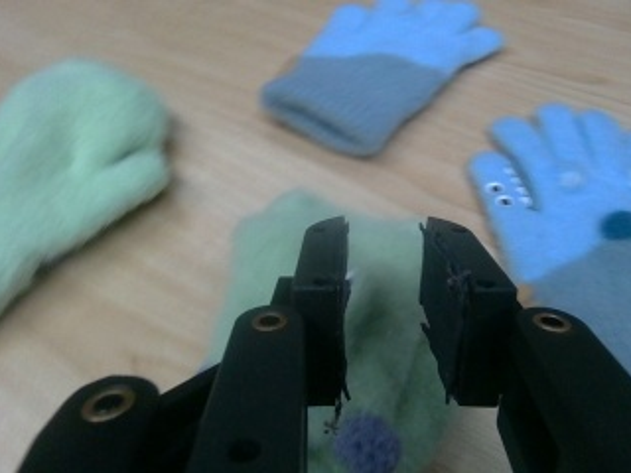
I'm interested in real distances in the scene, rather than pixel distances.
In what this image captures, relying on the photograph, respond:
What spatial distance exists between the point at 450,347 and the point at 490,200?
0.344ft

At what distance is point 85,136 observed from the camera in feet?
0.538

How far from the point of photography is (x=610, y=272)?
0.452 feet

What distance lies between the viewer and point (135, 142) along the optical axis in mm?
167

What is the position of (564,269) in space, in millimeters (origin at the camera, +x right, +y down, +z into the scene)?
(85, 11, 141)

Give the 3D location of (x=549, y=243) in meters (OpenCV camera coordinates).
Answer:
(0.084, 0.002, 0.148)

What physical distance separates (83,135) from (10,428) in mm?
100

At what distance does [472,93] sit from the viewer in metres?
0.205

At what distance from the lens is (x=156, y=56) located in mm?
227

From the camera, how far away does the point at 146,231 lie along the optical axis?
168 mm

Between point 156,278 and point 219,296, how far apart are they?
0.025m

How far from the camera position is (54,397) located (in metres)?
0.136

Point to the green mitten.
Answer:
(359,296)

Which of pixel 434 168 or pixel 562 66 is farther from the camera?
pixel 562 66

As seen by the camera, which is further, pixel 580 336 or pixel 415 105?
pixel 415 105

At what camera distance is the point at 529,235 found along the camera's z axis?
0.495 feet

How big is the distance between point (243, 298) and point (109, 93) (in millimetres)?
99

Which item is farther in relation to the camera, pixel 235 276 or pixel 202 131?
pixel 202 131
